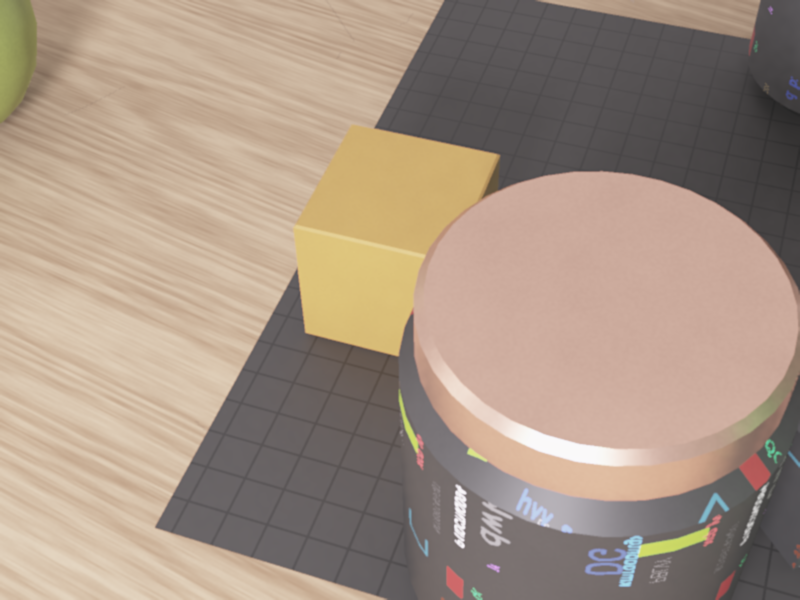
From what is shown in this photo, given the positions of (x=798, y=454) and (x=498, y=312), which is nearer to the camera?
(x=498, y=312)

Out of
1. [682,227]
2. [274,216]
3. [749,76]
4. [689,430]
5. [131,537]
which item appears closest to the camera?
[689,430]

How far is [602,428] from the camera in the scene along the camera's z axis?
8.17 inches

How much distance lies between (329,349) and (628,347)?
0.455ft

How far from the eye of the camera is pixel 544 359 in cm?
21.8

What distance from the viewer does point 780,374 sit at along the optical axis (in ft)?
0.70

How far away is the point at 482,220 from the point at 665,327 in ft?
0.14

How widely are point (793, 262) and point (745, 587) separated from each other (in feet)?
0.37

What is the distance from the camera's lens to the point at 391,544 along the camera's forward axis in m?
0.30

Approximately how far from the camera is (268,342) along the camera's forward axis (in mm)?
346

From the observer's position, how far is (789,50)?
389mm

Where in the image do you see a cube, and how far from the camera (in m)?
[380,230], 0.313 m

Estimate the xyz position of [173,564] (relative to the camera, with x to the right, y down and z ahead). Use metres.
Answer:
(-0.056, 0.066, 0.299)

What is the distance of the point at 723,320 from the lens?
0.22m

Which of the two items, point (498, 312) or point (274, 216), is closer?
point (498, 312)

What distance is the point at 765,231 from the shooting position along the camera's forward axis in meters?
0.37

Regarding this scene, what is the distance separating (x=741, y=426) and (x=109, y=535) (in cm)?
16.9

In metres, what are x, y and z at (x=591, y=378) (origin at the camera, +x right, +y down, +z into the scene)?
(0.034, 0.014, 0.215)
